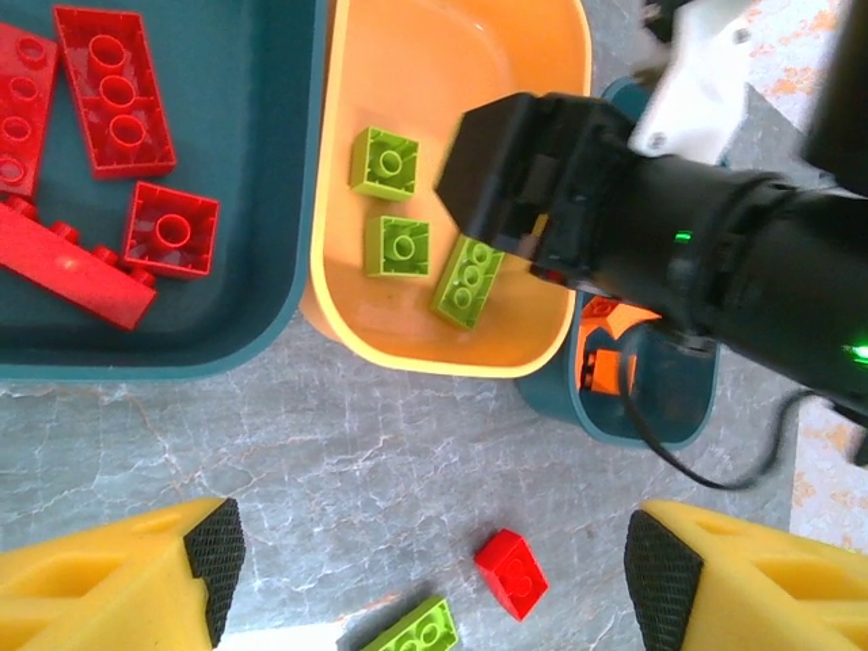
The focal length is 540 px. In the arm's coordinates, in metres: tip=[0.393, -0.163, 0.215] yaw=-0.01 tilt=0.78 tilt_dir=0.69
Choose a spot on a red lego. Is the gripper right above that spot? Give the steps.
Red lego: pixel (103, 44)
Spot straight below the gripper: (188, 408)
Offset right in the image ≈ -0.037 m
Offset up in the image ≈ 0.155 m
Image right, in the arm's axes = (cos(yaw), sin(yaw)) = (cos(-0.01), sin(-0.01)) = (1.000, -0.010)
Image up, in the arm's axes = (-sin(yaw), cos(yaw)) = (0.010, 1.000)
Move = offset right · image right + offset up · image up = -0.037 · (1.000, -0.010) + 0.155 · (0.010, 1.000) = (-0.035, 0.155) m
New position = tip + move = (0.393, -0.163) + (-0.035, 0.155) = (0.358, -0.008) m
Distance to move = √((-0.035)² + 0.155²) = 0.159 m
Lined up (within 0.02 m)? 0.159 ≥ 0.02, so no
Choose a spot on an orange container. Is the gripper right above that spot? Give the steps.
Orange container: pixel (414, 61)
Spot straight below the gripper: (188, 408)
Offset right in the image ≈ 0.128 m
Offset up in the image ≈ 0.200 m
Image right, in the arm's axes = (cos(yaw), sin(yaw)) = (cos(-0.01), sin(-0.01)) = (1.000, -0.010)
Image up, in the arm's axes = (-sin(yaw), cos(yaw)) = (0.010, 1.000)
Move = offset right · image right + offset up · image up = 0.128 · (1.000, -0.010) + 0.200 · (0.010, 1.000) = (0.130, 0.199) m
New position = tip + move = (0.393, -0.163) + (0.130, 0.199) = (0.523, 0.036) m
Distance to move = √(0.130² + 0.199²) = 0.238 m
Lined up (within 0.02 m)? 0.238 ≥ 0.02, so no
